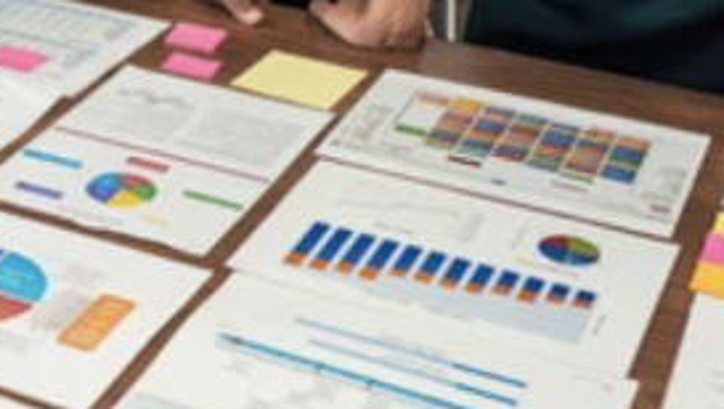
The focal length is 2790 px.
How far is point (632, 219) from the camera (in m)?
2.338
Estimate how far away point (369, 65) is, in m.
2.621
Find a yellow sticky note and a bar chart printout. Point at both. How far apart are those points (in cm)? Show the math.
Yellow sticky note: at (301, 81), depth ≈ 258.0 cm
Bar chart printout: at (465, 264), depth ≈ 225.8 cm
Difference across the image ≈ 17.6 cm
Depth difference = 258.0 - 225.8 = 32.2 cm
Distance = √(difference across the image² + depth difference²) = √(17.6² + 32.2²) = 36.7 cm
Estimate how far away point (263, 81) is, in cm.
257.9
